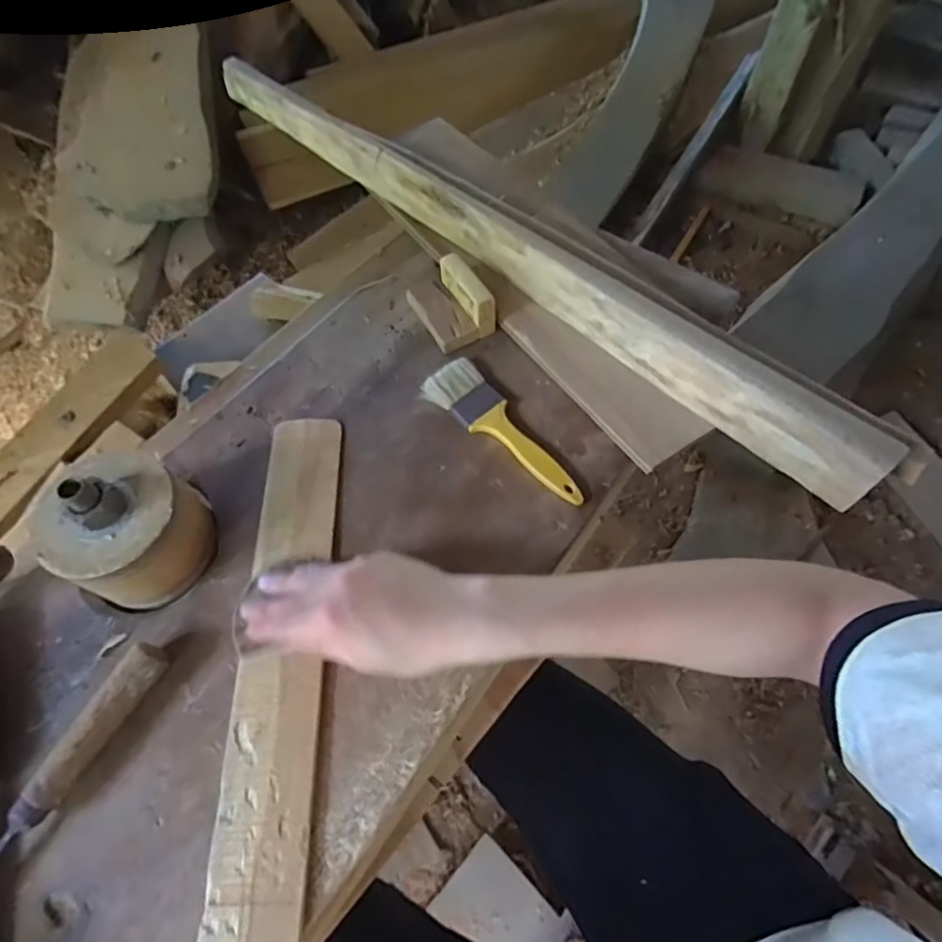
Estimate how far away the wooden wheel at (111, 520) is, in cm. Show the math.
Opposite edges: (28, 530), (216, 530)
True size ≈ 14.3 cm
Apparent size = 216 - 28 = 188 px
Focal length ≈ 570 px
Depth = focal length · true size / apparent size = 570 · 14.3 / 188 = 43.4 cm
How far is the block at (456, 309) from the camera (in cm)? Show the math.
Opposite edges: (441, 257), (493, 333)
True size ≈ 9.0 cm
Apparent size = √((493 - 441)² + (333 - 257)²) = 92 px
Depth = focal length · true size / apparent size = 570 · 9.0 / 92 = 55.8 cm
